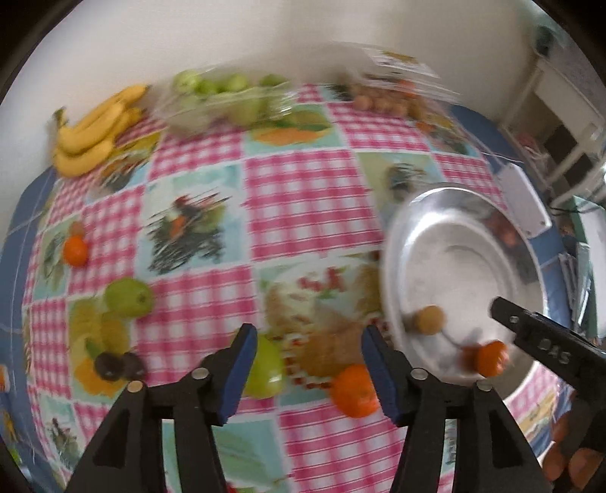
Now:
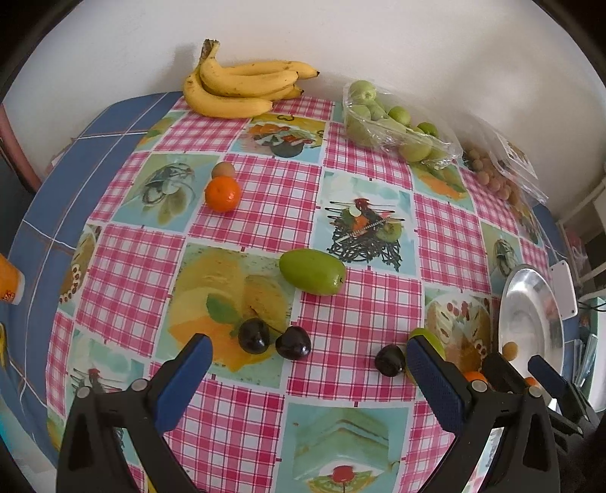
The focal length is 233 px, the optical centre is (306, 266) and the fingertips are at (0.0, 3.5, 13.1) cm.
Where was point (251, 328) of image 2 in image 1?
[98, 362]
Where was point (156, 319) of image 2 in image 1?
[67, 368]
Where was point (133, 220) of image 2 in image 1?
[42, 295]
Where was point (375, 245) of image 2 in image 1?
[192, 243]
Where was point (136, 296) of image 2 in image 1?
[55, 355]
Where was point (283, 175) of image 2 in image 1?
[117, 209]
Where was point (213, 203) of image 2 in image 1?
[72, 262]
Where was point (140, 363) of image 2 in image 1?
[69, 404]
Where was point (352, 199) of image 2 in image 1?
[171, 203]
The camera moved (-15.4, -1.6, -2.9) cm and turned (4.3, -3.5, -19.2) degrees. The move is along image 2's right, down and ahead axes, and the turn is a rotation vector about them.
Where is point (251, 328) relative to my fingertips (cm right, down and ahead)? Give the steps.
Same point in image 1: (98, 362)
Lens distortion: too large to triangulate
Estimated depth ≈ 16.5 cm
Right of the camera ≈ -4.1 cm
Down from the camera ≈ 4.6 cm
From the fingertips = (right, down, depth) - fingertips = (-4.1, 4.6, 16.5) - (0.0, 3.5, 13.1) = (-4.1, 1.1, 3.4) cm
Between the fingers? no
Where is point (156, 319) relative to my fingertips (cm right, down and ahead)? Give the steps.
Same point in image 1: (67, 368)
Lens distortion: too large to triangulate
Estimated depth ≈ 17.6 cm
Right of the camera ≈ -13.7 cm
Down from the camera ≈ 4.8 cm
From the fingertips = (right, down, depth) - fingertips = (-13.7, 4.8, 17.6) - (0.0, 3.5, 13.1) = (-13.7, 1.3, 4.5) cm
Between the fingers? no
